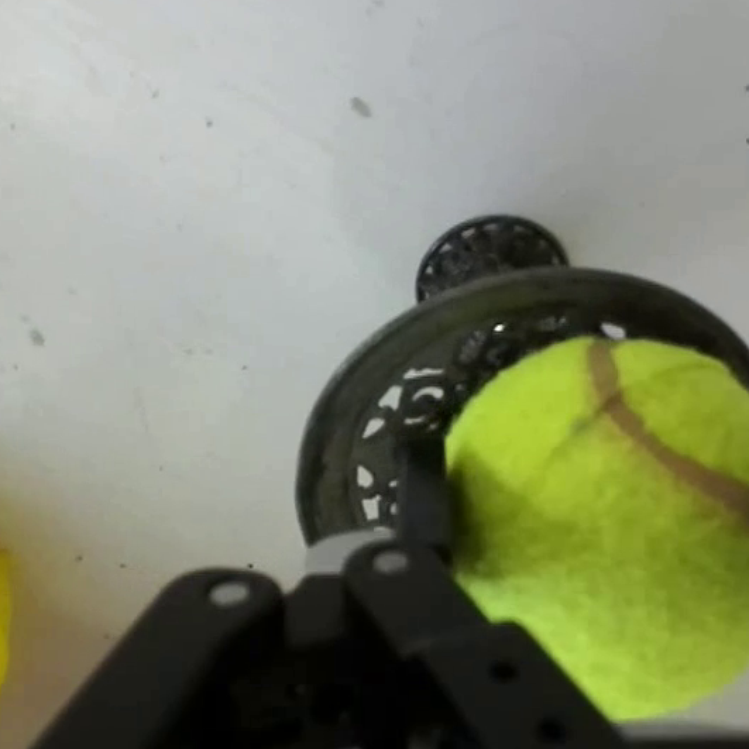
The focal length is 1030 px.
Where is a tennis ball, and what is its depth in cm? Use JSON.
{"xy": [615, 450], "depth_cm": 15.2}
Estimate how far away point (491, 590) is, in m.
0.16
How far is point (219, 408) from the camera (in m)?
0.28
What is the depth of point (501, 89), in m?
0.24
